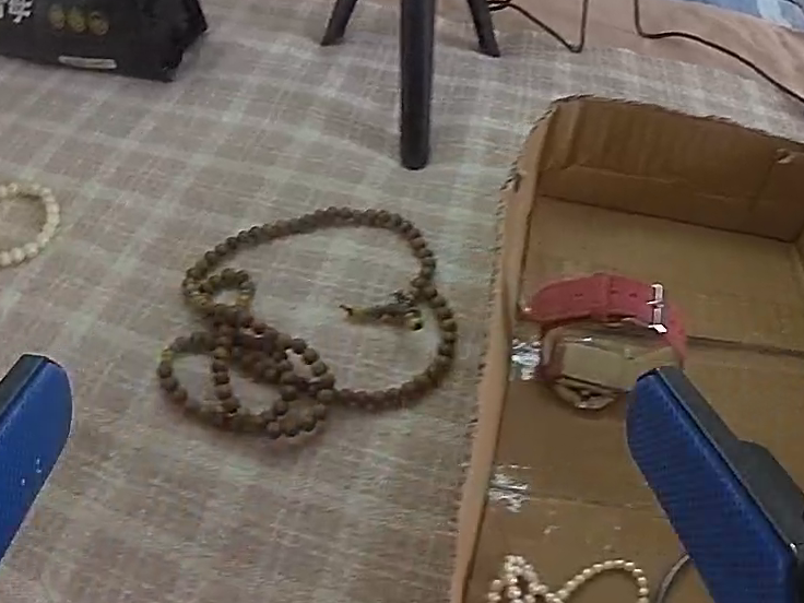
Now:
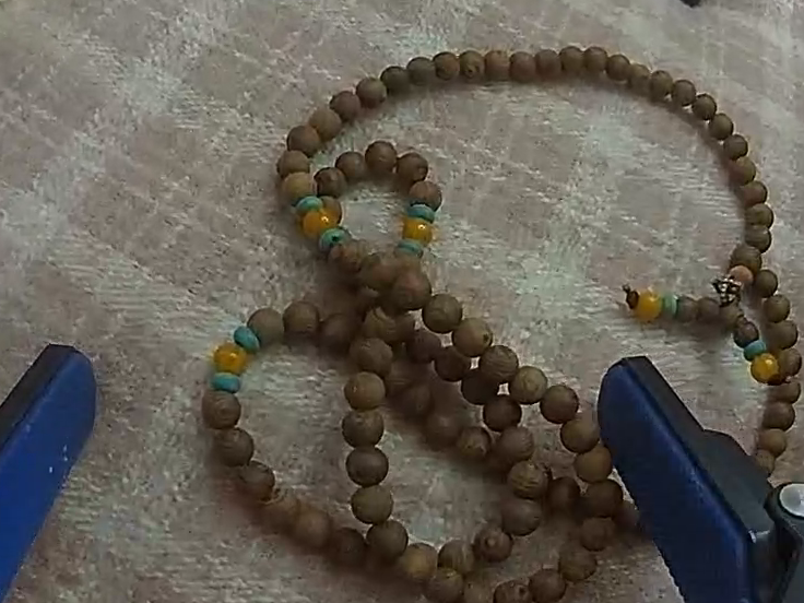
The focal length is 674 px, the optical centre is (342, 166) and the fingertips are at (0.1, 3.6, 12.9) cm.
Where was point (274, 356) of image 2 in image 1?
[185, 355]
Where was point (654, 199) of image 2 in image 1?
[365, 269]
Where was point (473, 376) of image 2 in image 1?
[267, 346]
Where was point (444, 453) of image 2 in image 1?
[259, 380]
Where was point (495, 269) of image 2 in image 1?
[284, 311]
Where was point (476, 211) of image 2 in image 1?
[275, 290]
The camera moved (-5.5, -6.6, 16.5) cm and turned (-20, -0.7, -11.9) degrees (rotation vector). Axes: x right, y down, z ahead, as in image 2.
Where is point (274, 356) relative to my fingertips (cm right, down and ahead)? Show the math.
Same point in image 1: (185, 355)
Lens distortion: small
With the camera's turn undone = (185, 355) rotated by (20, 0.7, 11.9) degrees = (187, 82)
Parallax in y = 82 - 356 = -274 px
Pixels from centre = 82 - 166 = -84 px
Depth = (focal length * move down - pixels from centre * move ahead) / parallax = (674 * (-6.6) - (-84) * 16.5) / (-274) = (-4448.4 - (-1386)) / (-274) = -3062.4 / (-274) = 11.2 cm
Right of the camera ≈ -1.2 cm
Down from the camera ≈ 3.3 cm
From the fingertips = (right, down, depth) - fingertips = (-1.2, 3.3, 11.2) - (0.1, 3.6, 12.9) = (-1.3, -0.3, -1.7) cm
Between the fingers? yes
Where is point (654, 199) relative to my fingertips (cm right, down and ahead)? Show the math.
Same point in image 1: (365, 269)
Lens distortion: too large to triangulate
Depth by eye ≈ 14.2 cm
Right of the camera ≈ 7.1 cm
Down from the camera ≈ 0.7 cm
From the fingertips = (right, down, depth) - fingertips = (7.1, 0.7, 14.2) - (0.1, 3.6, 12.9) = (7.0, -2.9, 1.3) cm
Between the fingers? no
